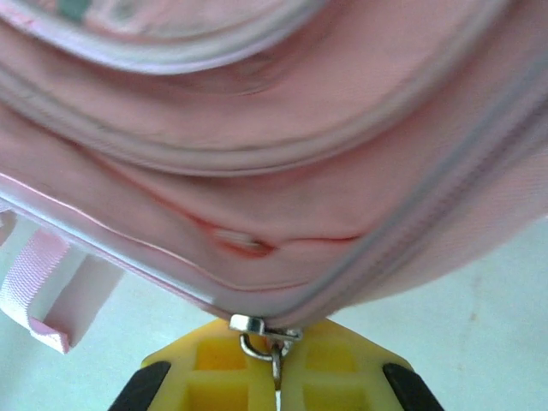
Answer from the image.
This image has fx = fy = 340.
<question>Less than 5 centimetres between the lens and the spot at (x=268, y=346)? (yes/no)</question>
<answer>no</answer>
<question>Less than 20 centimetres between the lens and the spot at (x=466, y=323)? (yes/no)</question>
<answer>yes</answer>
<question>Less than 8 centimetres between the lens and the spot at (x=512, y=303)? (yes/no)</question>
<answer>no</answer>
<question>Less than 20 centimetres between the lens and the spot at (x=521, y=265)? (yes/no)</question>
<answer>yes</answer>
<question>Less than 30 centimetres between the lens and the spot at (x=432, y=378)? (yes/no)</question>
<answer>yes</answer>
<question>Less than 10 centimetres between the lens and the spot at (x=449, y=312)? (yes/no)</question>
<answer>no</answer>
